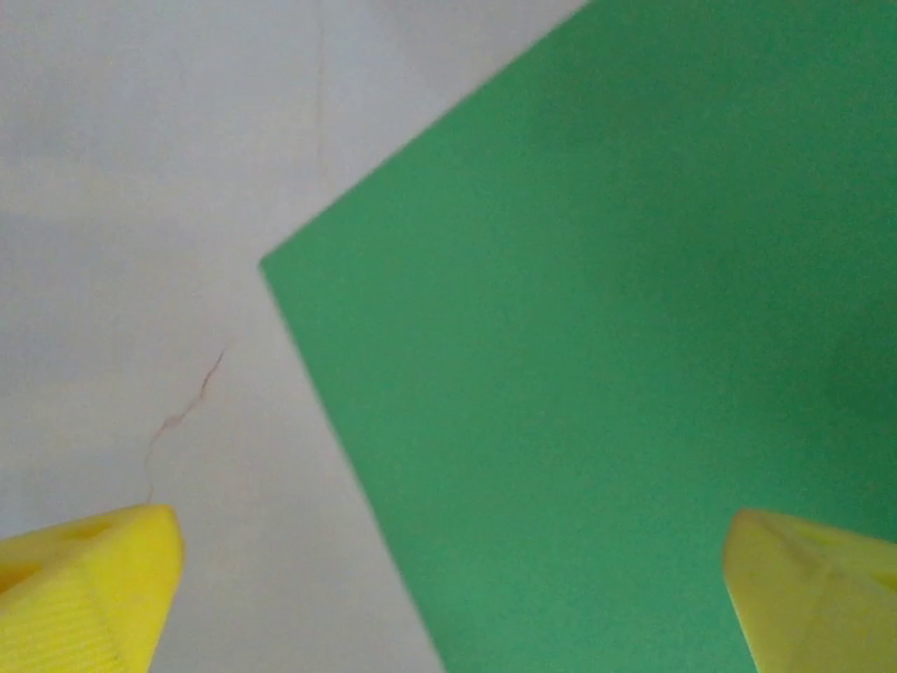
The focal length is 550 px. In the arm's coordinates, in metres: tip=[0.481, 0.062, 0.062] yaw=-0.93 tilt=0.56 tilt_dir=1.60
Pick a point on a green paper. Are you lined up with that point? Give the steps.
Green paper: at (593, 325)
Where the gripper would land: (541, 447)
Error right in the picture ~ 0.012 m
Error up in the picture ~ 0.031 m
Picture right, in the arm's axes = (cos(yaw), sin(yaw)) = (cos(-0.93), sin(-0.93)) = (0.598, -0.802)
Picture up, in the arm's axes = (-sin(yaw), cos(yaw)) = (0.802, 0.598)
Move = error right * picture right + error up * picture up = 0.012 * (0.598, -0.802) + 0.031 * (0.802, 0.598) = (0.032, 0.009) m
Target = tip + move = (0.481, 0.062) + (0.032, 0.009) = (0.513, 0.071) m
Distance to move = sqrt(0.032**2 + 0.009**2) = 0.033 m
Lined up (within 0.02 m)? 0.033 >= 0.02, so no
